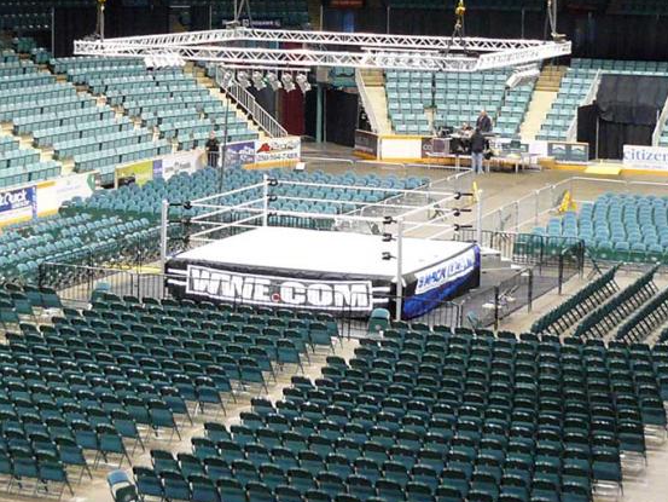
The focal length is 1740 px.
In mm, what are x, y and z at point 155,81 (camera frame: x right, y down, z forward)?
(-6367, -6027, 61587)

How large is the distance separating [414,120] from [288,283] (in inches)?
1064

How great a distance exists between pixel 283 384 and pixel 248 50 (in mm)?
9798

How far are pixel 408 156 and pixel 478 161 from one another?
716 cm

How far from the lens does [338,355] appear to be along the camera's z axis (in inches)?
1333

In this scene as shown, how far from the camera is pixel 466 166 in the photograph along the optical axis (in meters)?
59.1

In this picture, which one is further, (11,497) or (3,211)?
(3,211)

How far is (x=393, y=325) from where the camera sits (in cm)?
3394

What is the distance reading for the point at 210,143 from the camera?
56.9 metres

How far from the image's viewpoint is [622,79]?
63480 millimetres

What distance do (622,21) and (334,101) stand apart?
11.3m

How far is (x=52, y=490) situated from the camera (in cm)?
2587

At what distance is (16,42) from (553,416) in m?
37.2

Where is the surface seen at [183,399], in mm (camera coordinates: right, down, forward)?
(-2526, 2488, 28975)

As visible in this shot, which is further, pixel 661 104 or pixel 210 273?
pixel 661 104

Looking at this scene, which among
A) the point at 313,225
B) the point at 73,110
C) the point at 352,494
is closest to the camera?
the point at 352,494

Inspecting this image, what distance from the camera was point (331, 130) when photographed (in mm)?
66041

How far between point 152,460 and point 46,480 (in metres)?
1.62

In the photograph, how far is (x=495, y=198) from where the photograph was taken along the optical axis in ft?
172

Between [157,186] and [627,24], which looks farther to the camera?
[627,24]

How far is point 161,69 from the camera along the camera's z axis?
63.2m

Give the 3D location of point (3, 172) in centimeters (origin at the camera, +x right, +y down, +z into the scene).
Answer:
(-946, -224, 4923)

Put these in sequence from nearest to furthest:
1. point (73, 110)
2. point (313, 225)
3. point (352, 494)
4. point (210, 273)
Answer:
point (352, 494), point (210, 273), point (313, 225), point (73, 110)
